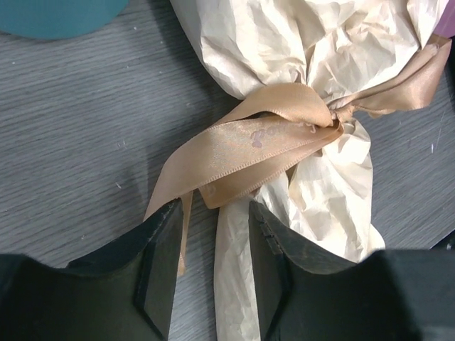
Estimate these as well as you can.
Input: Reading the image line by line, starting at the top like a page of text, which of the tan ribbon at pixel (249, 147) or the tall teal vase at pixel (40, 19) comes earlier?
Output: The tall teal vase
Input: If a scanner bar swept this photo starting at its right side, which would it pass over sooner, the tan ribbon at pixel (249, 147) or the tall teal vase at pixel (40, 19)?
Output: The tan ribbon
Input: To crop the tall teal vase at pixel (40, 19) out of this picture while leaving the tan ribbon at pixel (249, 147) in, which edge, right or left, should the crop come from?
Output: Left
